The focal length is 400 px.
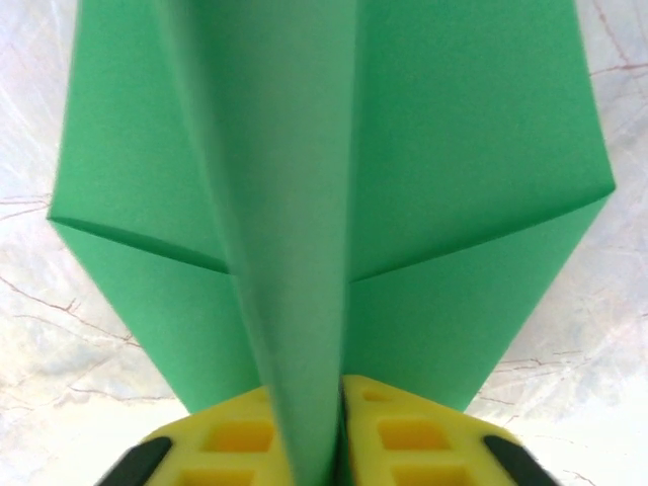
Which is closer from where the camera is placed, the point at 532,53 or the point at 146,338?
the point at 532,53

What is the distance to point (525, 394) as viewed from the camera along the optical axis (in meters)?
0.092

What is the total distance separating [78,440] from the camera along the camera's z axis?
103mm

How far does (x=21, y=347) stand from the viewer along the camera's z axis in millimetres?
94

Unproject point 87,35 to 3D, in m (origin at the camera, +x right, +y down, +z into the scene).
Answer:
(-0.041, -0.037, 0.069)

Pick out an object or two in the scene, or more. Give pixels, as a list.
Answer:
- paper plane [324, 203]

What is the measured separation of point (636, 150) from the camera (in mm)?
73

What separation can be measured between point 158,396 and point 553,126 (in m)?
0.104

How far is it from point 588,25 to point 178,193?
3.08 inches

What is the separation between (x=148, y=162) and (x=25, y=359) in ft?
0.200

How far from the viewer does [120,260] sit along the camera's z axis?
0.269ft

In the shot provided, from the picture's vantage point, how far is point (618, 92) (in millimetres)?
70

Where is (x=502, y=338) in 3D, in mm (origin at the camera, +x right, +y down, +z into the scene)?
(40, 20, 86)

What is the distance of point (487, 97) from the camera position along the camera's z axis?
0.071 m

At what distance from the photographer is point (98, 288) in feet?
0.286

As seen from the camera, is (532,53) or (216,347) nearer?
(532,53)

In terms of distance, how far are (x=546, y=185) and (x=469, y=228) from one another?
0.016 metres
